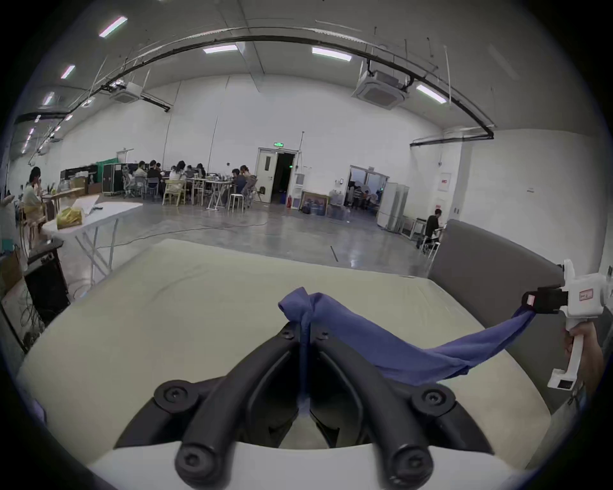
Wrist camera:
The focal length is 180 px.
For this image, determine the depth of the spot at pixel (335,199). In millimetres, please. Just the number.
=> 6535
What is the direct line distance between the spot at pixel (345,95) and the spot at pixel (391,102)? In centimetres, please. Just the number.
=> 374.5
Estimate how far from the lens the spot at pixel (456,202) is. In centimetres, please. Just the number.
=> 575.2
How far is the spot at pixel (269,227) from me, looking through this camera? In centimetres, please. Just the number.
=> 371.7
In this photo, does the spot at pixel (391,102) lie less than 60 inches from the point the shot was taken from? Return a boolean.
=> False
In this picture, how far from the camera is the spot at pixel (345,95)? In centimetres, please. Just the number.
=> 542.7
